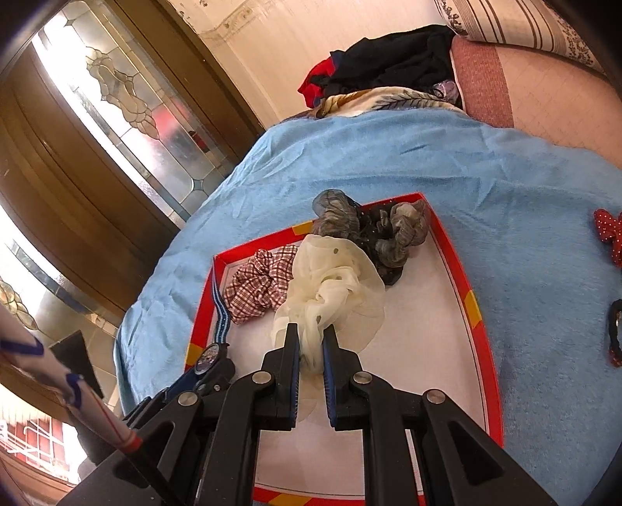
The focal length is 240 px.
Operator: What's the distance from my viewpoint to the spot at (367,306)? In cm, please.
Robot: 13.8
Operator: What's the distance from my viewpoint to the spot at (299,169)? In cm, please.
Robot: 41.8
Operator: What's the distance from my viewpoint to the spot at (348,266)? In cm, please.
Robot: 13.2
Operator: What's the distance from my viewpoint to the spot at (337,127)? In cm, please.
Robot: 42.8
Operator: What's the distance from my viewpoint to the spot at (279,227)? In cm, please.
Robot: 32.7
